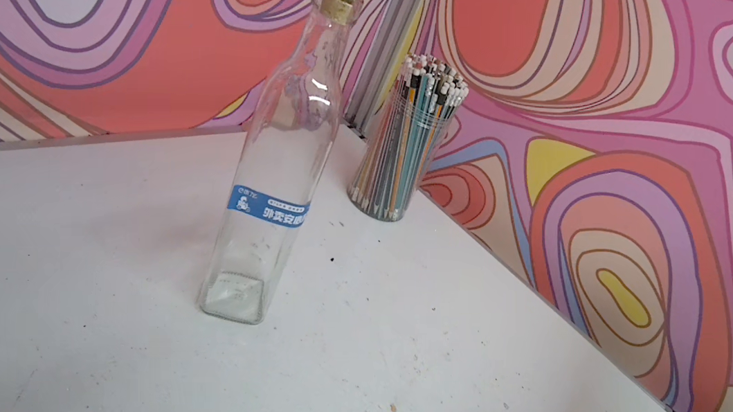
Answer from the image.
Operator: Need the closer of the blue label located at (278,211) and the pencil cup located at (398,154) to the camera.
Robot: the blue label
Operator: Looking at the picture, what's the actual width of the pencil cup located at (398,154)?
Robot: roughly 3.1 inches
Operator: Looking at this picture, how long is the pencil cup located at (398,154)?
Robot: roughly 5.8 inches
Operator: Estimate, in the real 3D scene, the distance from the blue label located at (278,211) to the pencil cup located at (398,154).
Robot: roughly 10.0 inches
